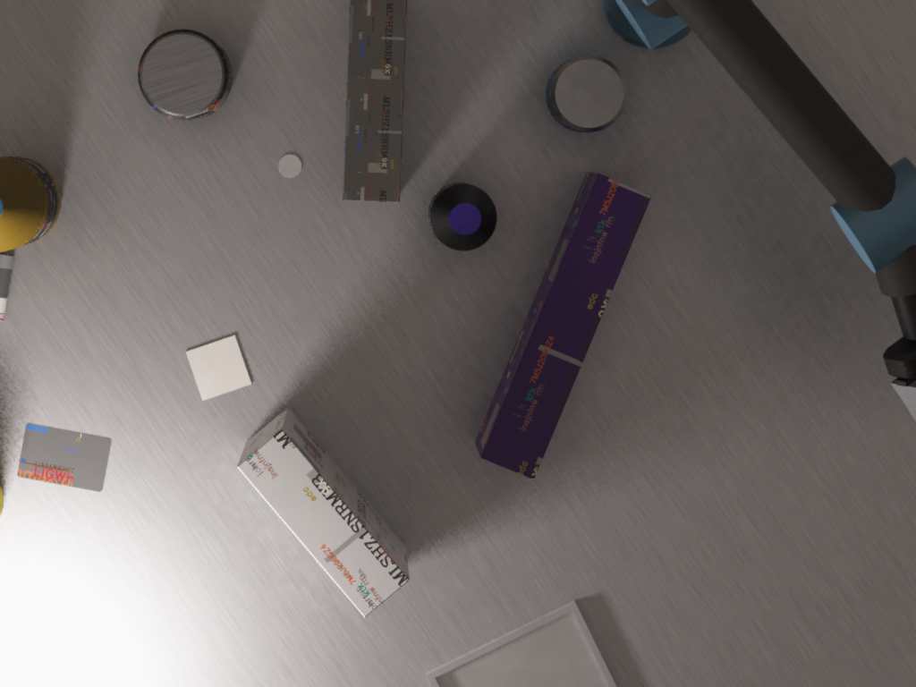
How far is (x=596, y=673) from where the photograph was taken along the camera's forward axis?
379.5 centimetres

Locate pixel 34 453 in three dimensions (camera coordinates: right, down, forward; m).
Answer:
(-0.420, 0.110, 3.771)

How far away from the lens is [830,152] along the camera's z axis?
3418 mm

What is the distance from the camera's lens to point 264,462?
3495mm

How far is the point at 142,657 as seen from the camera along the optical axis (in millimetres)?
3786

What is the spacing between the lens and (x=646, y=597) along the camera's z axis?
3.795 m

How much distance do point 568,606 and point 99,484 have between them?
481mm

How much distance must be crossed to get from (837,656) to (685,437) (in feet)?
0.877

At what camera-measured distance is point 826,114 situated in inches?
134.16

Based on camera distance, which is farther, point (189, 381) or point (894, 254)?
point (189, 381)

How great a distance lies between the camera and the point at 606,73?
3.656 m

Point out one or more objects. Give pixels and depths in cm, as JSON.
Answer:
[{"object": "can", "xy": [586, 94], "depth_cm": 365.6}, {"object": "tile", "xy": [218, 368], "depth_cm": 376.8}]

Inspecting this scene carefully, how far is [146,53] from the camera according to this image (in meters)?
3.608

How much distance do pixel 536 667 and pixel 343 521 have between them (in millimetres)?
382

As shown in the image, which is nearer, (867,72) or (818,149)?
(818,149)

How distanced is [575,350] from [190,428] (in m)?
0.425

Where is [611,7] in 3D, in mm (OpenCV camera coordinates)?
(150, -329, 3727)
